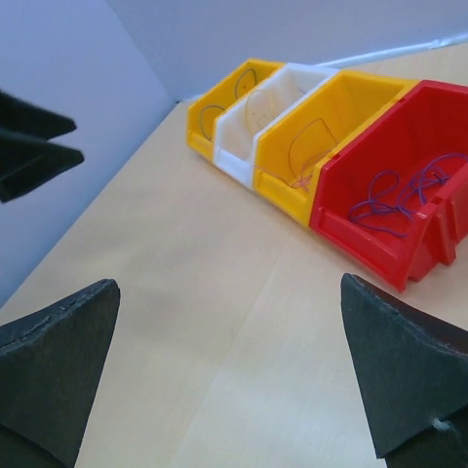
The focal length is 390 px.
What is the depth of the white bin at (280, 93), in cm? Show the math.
True span ≈ 18.9 cm
Opposite edges: (223, 169), (300, 64)
Span in pixels = √((300 - 223)² + (169 - 64)²) = 130 px
Depth = focal length · true span / span in pixels = 390 · 18.9 / 130 = 56.7 cm
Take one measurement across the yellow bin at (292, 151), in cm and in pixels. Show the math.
True span ≈ 18.2 cm
Opposite edges: (269, 200), (367, 73)
Span in pixels = √((367 - 269)² + (200 - 73)²) = 160 px
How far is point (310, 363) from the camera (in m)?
0.330
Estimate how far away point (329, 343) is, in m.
0.333
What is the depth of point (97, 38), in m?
0.813
